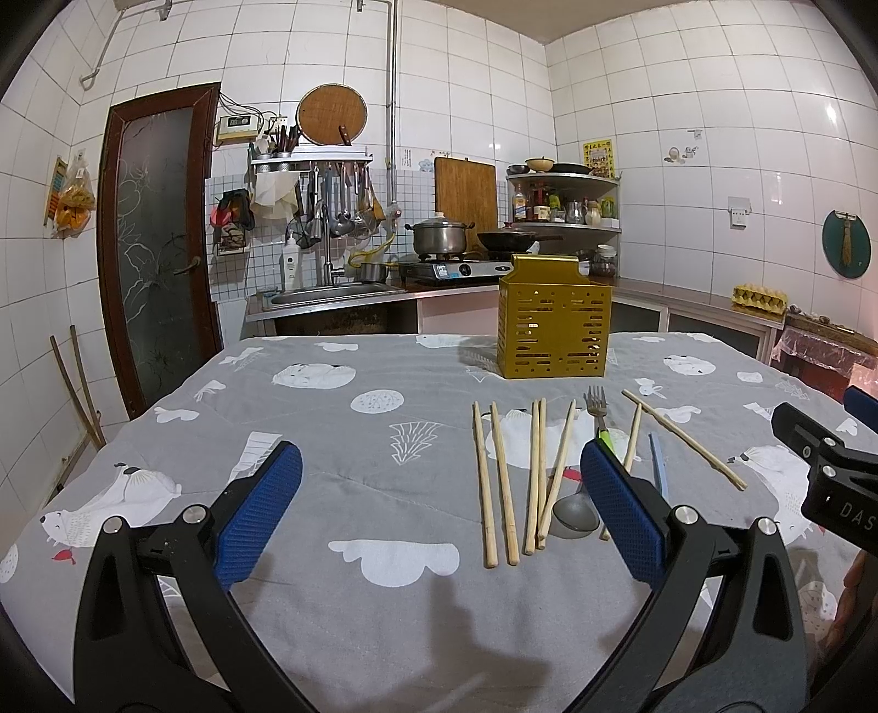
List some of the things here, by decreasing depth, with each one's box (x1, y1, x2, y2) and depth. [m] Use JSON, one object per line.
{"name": "rectangular wooden cutting board", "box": [435, 157, 498, 251], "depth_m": 1.847}
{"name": "black frying pan", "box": [478, 230, 561, 253], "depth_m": 1.619}
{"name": "stainless steel pot", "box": [358, 262, 389, 283], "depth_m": 1.590}
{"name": "gray spoon", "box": [330, 165, 354, 237], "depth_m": 1.477}
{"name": "stainless steel pot", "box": [404, 213, 475, 255], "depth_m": 1.440}
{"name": "gas stove", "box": [398, 255, 512, 284], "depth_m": 1.335}
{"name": "metal sink", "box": [263, 283, 402, 310], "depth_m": 1.284}
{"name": "yellow utensil holder", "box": [497, 254, 612, 379], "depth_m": 0.434}
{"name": "blue knife", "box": [649, 432, 668, 501], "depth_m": 0.232}
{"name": "gray spoon", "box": [553, 480, 600, 536], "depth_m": 0.208}
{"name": "wooden chopstick", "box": [491, 401, 519, 565], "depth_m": 0.191}
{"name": "wooden chopstick", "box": [523, 400, 541, 555], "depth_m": 0.188}
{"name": "wooden chopstick", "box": [472, 401, 498, 568], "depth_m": 0.174}

